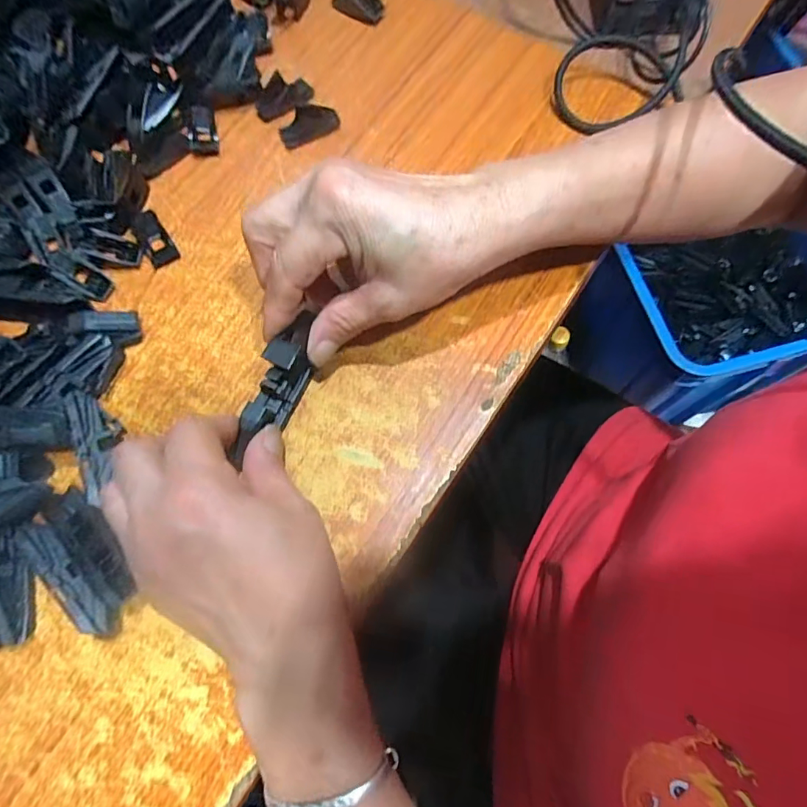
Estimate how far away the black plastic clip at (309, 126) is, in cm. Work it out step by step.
Edge pixels: (280, 136), (337, 112)
True size ≈ 4.2 cm
Size in the image = √((337 − 280)² + (136 − 112)²) = 62 px
Focal length ≈ 460 px
Depth = focal length × true size / size in the image = 460 × 4.2 / 62 = 31.2 cm
